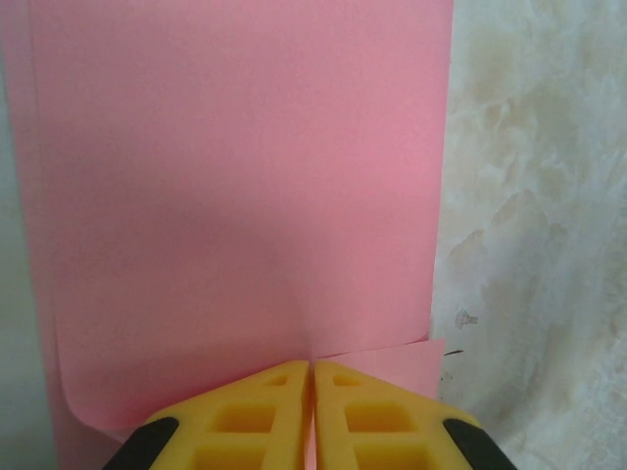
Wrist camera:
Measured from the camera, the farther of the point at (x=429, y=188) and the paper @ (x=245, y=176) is the point at (x=429, y=188).
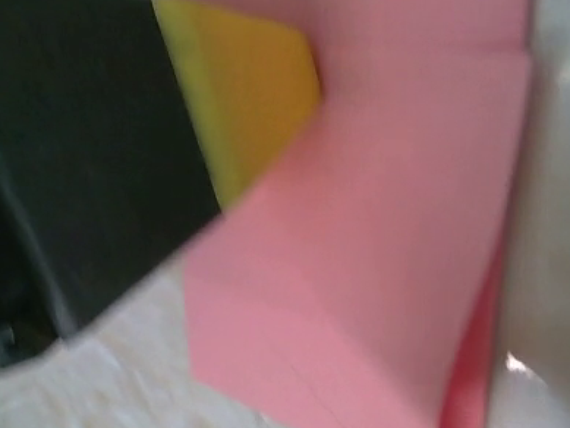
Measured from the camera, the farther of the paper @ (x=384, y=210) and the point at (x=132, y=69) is the paper @ (x=384, y=210).
